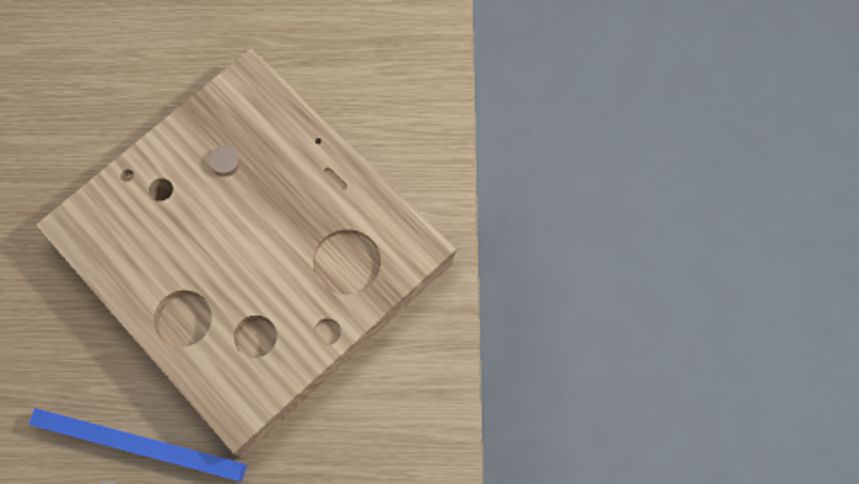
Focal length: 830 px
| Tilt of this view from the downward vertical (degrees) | 18 degrees |
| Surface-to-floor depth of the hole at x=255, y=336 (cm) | 1.4cm |
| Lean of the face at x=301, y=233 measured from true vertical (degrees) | 90 degrees |
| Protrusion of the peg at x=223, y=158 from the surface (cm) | 0.7cm |
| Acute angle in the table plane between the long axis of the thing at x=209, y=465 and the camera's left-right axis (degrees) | 13 degrees |
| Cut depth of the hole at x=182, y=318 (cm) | 1.2cm |
